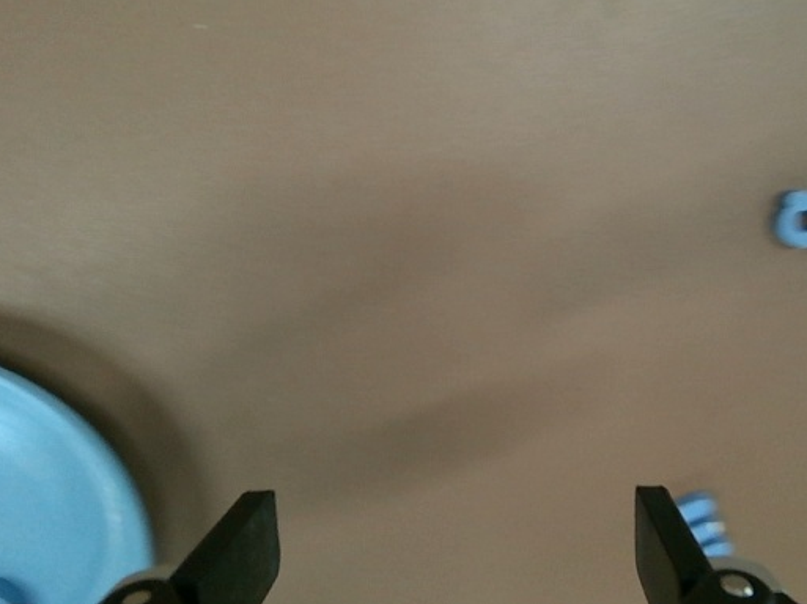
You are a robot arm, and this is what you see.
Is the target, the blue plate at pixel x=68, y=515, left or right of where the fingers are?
Left.

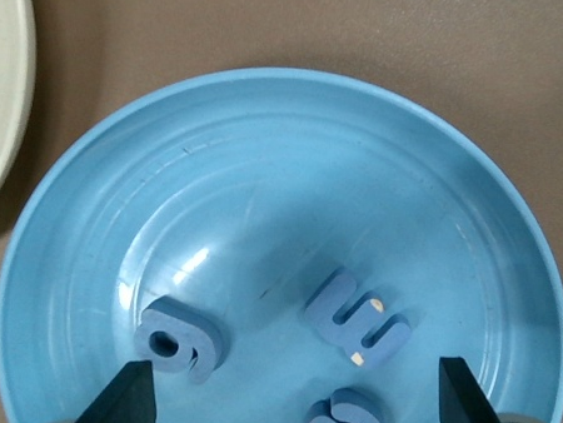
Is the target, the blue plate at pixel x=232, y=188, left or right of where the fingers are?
Left.

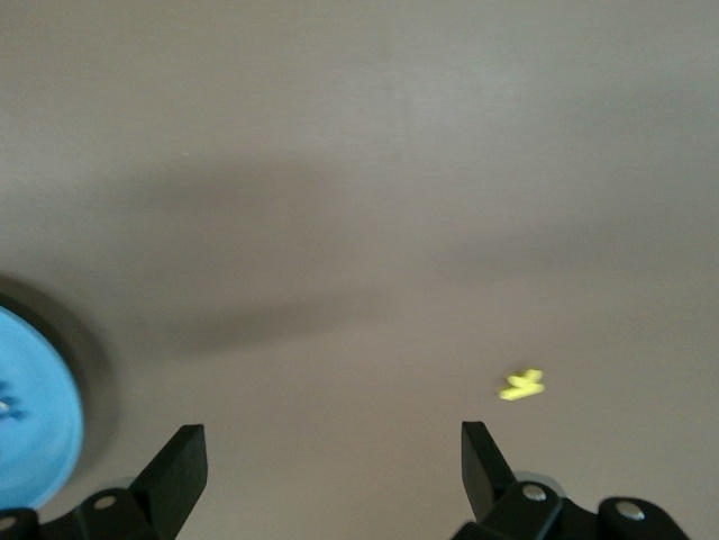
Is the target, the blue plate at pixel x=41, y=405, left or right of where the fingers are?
Left.

